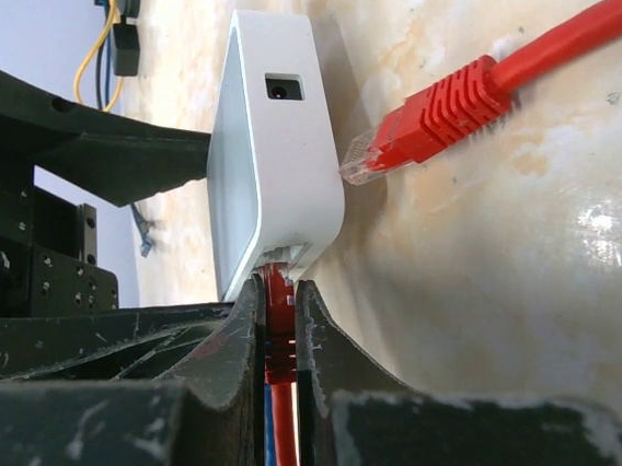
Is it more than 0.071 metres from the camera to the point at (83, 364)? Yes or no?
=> Yes.
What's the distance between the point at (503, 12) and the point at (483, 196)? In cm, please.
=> 3.6 centimetres.
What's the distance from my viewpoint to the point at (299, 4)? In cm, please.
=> 16.6 centimetres.
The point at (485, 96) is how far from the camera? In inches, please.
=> 3.5 inches.
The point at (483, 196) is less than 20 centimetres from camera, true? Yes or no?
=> Yes.
